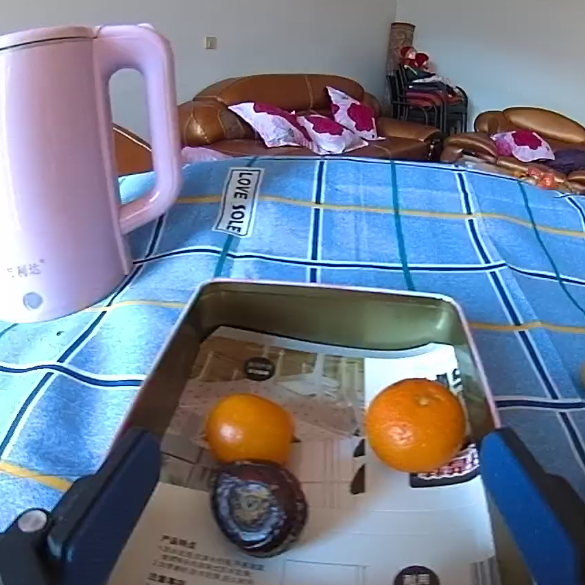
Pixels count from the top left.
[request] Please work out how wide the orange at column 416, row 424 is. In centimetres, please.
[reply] About 5 centimetres
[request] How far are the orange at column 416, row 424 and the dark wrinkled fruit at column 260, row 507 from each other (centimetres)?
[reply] About 7 centimetres
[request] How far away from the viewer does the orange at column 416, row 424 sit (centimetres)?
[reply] About 17 centimetres
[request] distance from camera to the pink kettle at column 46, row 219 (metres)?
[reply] About 0.25 metres
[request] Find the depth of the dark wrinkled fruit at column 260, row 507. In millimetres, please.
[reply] About 143 millimetres
